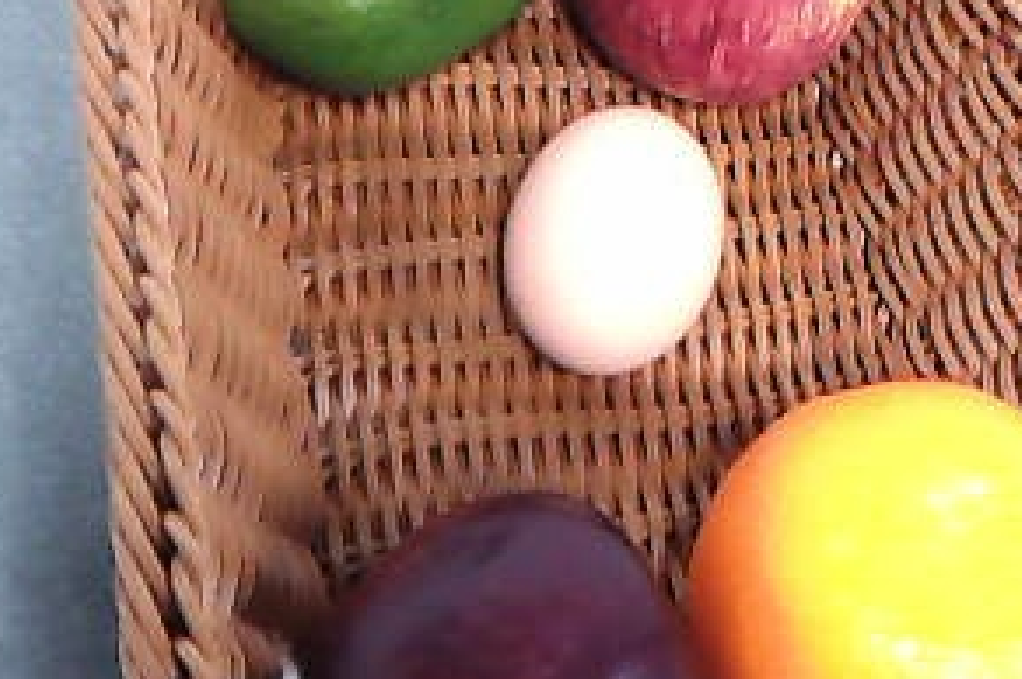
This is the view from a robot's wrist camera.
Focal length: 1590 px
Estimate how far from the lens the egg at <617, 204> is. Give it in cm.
30.8 cm
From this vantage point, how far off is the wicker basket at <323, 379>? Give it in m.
0.319 m
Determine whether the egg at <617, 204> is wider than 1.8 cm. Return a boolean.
true
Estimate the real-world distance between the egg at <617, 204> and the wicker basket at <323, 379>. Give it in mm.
69 mm
